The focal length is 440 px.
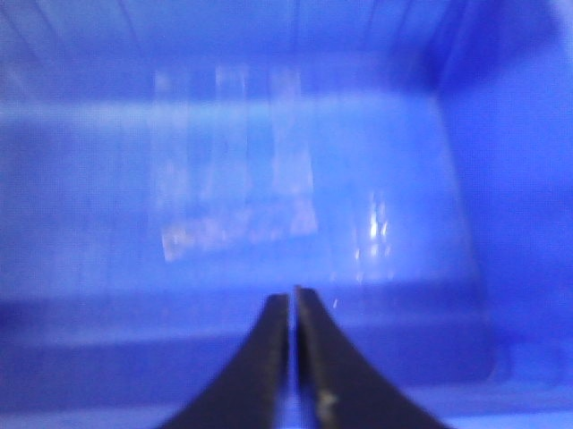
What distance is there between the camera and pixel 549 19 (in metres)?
0.253

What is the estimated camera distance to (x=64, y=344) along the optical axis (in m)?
0.301

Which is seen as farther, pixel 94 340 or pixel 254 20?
pixel 254 20

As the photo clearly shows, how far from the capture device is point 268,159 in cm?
36.9

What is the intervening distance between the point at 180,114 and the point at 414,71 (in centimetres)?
21.6

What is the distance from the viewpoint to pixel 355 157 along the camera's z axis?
374 mm

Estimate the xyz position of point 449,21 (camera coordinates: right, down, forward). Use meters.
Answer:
(0.129, -0.149, 0.358)

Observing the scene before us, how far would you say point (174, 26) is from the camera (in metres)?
0.360

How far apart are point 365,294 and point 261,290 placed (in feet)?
0.250

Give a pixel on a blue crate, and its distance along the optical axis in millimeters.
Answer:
(269, 178), 361 millimeters

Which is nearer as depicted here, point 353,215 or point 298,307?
point 298,307

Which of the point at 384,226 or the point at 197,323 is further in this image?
the point at 384,226

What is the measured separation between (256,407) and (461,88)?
34.4 cm

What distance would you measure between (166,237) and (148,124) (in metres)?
0.109

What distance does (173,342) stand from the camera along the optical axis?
0.991 feet

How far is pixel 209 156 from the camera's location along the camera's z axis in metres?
0.369

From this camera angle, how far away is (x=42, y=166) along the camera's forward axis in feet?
1.183

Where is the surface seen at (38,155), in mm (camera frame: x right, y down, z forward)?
(-207, -41, 365)
